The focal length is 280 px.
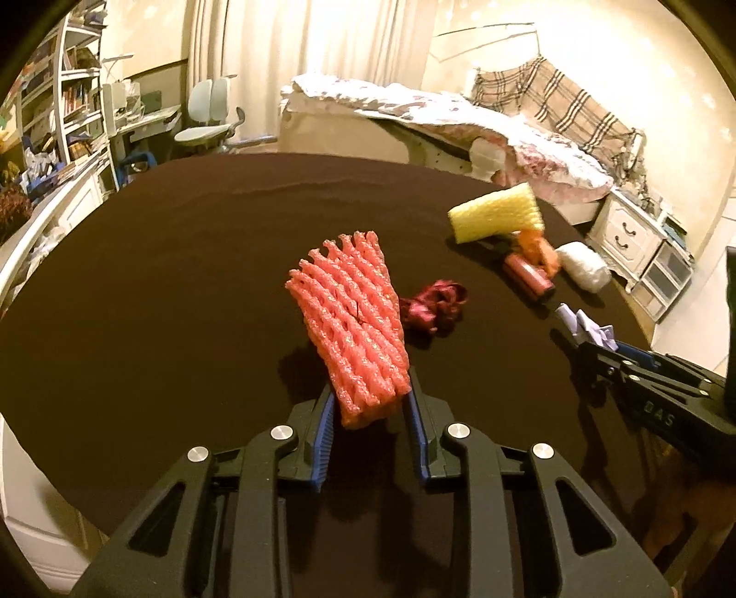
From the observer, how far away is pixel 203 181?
306 mm

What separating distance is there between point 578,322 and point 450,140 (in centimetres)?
64.3

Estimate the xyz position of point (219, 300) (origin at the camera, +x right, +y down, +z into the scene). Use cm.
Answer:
(-10.3, -0.6, 17.4)

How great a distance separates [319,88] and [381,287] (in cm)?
160.8

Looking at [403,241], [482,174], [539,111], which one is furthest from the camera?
[539,111]

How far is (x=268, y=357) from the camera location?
0.152 meters

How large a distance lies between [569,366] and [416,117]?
790 mm

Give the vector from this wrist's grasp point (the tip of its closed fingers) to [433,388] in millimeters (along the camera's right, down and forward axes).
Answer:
(37, 9, 22)

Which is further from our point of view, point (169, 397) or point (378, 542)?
point (169, 397)

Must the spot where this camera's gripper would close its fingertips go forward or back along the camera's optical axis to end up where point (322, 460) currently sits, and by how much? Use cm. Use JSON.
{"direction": "back", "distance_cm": 5.8}

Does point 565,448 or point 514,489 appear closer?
point 514,489

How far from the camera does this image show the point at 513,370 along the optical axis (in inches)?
6.54

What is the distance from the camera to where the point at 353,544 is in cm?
9.1

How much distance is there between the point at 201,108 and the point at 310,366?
239.4 cm

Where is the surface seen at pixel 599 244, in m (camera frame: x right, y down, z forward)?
(1.630, -0.464, 1.458)

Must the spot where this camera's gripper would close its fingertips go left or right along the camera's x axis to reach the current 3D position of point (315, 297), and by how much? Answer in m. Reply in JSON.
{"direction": "left", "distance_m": 0.023}

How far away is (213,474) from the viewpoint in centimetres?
5.9

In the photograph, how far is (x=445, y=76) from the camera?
2314 millimetres

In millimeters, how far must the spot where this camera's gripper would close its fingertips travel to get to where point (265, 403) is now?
55

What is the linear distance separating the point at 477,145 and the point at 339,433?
2.255 ft

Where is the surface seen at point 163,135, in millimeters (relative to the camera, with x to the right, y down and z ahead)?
(-1691, -1440, 1505)

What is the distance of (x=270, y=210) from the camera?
261mm

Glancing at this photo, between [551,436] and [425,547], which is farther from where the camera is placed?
[551,436]

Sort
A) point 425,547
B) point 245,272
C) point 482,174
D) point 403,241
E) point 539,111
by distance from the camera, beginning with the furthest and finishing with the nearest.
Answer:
point 539,111 > point 482,174 > point 403,241 > point 245,272 > point 425,547

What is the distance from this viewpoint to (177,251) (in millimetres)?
204

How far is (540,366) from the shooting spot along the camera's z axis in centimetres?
17.0

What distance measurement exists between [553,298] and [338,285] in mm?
213
